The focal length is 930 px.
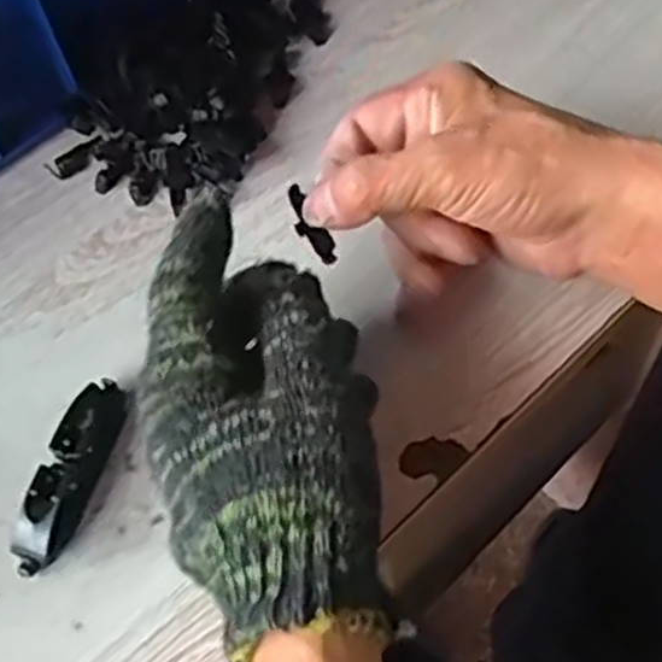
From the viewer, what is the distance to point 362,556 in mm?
293

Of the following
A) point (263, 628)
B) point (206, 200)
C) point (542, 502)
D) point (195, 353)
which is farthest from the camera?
point (542, 502)

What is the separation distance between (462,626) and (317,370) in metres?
0.839

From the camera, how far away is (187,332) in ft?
1.049

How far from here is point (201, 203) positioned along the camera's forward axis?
1.146 ft

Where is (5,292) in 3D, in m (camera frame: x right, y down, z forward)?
(-0.151, -0.018, 0.436)

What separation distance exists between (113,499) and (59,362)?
2.86 inches

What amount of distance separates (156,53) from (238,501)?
0.837 ft

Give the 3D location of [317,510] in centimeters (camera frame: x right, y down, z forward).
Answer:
(-0.4, 5.6, 29.0)

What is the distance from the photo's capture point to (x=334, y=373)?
12.43 inches

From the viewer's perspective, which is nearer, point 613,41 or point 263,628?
point 263,628

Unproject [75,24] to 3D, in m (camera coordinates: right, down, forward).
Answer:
(-0.121, -0.145, 0.447)

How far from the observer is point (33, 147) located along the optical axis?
0.472 m

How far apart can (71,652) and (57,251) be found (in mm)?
187

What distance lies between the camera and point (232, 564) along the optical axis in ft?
0.970

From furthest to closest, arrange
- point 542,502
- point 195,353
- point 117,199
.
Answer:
point 542,502, point 117,199, point 195,353

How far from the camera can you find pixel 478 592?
3.584 ft

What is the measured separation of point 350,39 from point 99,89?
134 mm

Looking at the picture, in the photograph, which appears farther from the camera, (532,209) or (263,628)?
(532,209)

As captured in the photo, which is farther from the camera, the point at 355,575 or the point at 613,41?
the point at 613,41

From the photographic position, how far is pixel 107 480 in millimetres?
385

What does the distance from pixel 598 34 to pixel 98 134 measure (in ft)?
0.862

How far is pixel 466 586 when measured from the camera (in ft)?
3.572
